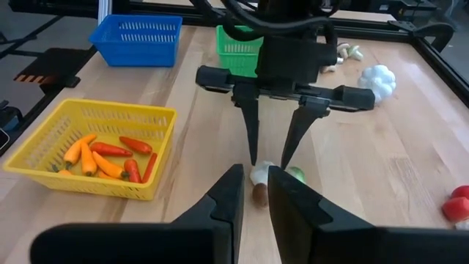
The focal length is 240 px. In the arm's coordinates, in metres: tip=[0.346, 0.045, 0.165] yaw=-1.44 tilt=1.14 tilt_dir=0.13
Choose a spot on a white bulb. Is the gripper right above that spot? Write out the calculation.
White bulb: at (261, 174)
Going straight down, the gripper lands: below the image
Offset right in the image ≈ 0.021 m
Offset up in the image ≈ 0.101 m
Image right, in the arm's axes = (cos(yaw), sin(yaw)) = (cos(-1.44), sin(-1.44)) = (0.130, -0.991)
Image up, in the arm's axes = (-sin(yaw), cos(yaw)) = (0.991, 0.130)
Move = offset right × image right + offset up × image up = 0.021 × (0.130, -0.991) + 0.101 × (0.991, 0.130) = (0.103, -0.008) m
Goal = tip + move = (0.346, 0.045) + (0.103, -0.008) = (0.449, 0.037) m
Length of the move = √(0.103² + (-0.008)²) = 0.103 m
Lined up (within 0.02 m)? 0.103 ≥ 0.02, so no
